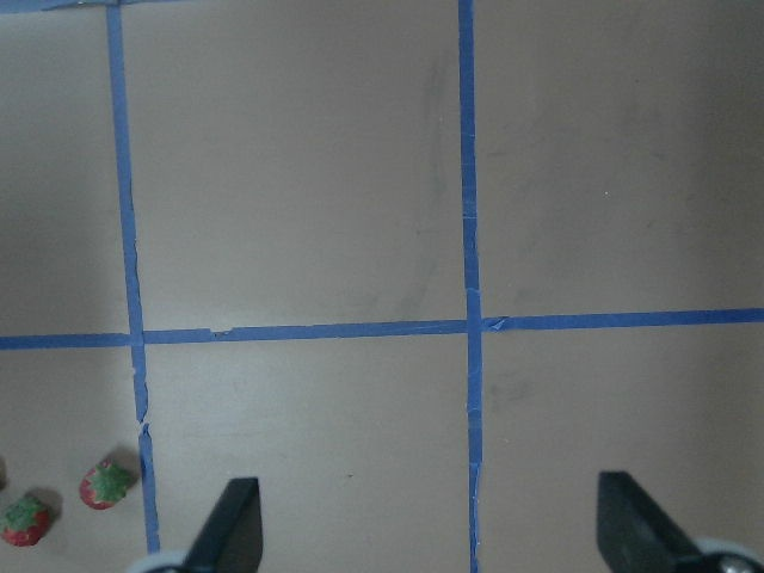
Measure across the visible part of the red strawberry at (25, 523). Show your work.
Actual size ≈ 3.1 cm
Edge pixels: (9, 507), (39, 537)
Size in the image = √((39 - 9)² + (537 - 507)²) = 42 px
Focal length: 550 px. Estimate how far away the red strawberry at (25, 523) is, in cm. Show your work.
Depth = focal length × actual size / size in the image = 550 × 3.1 / 42 = 40.6 cm
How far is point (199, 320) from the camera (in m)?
0.40
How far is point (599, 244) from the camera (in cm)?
38.6
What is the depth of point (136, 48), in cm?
38.1
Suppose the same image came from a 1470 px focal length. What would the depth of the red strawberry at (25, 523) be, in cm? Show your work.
Depth = focal length × actual size / size in the image = 1470 × 3.1 / 42 = 108.5 cm
